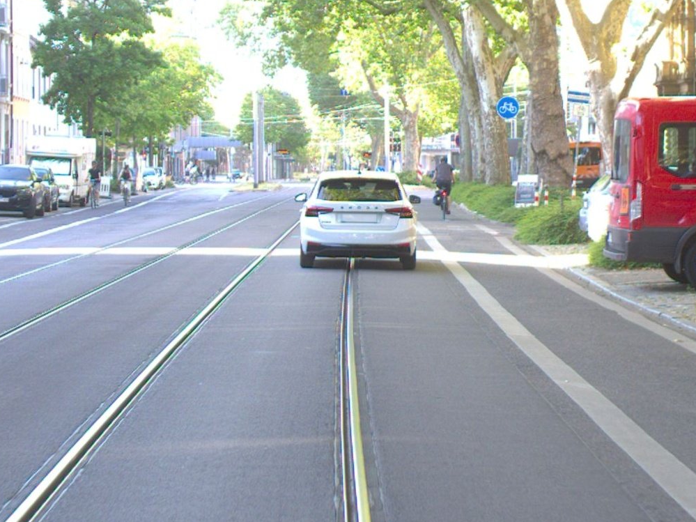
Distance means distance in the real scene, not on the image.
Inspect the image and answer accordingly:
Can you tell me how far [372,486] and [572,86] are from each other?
175ft

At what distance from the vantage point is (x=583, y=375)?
18.0 meters

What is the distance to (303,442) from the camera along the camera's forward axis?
1307 cm

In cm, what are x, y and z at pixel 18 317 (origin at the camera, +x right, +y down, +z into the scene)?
(-329, 56, 2387)

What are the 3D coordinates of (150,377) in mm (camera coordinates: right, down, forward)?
(-1410, 826, 17034)

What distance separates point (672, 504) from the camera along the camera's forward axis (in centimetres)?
1108

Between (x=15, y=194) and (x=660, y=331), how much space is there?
180 feet

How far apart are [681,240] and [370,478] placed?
19.0 m

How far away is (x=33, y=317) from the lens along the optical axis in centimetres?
2381

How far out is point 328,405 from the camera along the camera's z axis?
1497cm

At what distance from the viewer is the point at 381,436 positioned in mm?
13302

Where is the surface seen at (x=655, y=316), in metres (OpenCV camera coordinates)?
(3.31, 0.60, 25.79)

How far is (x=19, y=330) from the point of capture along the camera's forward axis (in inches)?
855

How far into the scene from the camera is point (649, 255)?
100ft

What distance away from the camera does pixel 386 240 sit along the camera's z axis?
3390 centimetres

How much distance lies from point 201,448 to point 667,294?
17.9 meters

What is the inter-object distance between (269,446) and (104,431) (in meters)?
1.20
